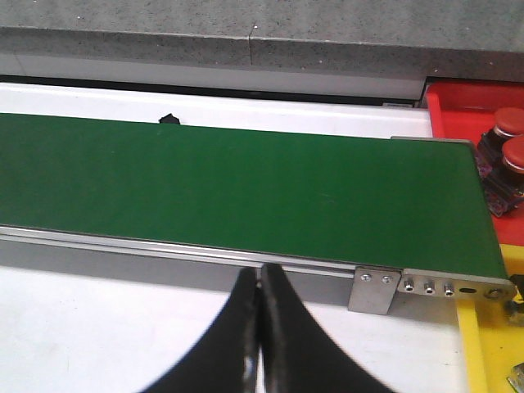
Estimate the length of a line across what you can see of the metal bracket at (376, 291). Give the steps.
Actual size ≈ 3.2 cm
Edge pixels: (353, 287), (394, 294)
Size in pixels = √((394 − 353)² + (294 − 287)²) = 42 px
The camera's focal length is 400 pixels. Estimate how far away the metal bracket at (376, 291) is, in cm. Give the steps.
Depth = focal length × actual size ÷ size in pixels = 400 × 3.2 ÷ 42 = 30.5 cm
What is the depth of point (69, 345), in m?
0.347
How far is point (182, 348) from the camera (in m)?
0.340
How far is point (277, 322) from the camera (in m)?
0.083
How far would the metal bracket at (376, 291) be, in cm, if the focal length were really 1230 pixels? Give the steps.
Depth = focal length × actual size ÷ size in pixels = 1230 × 3.2 ÷ 42 = 93.7 cm
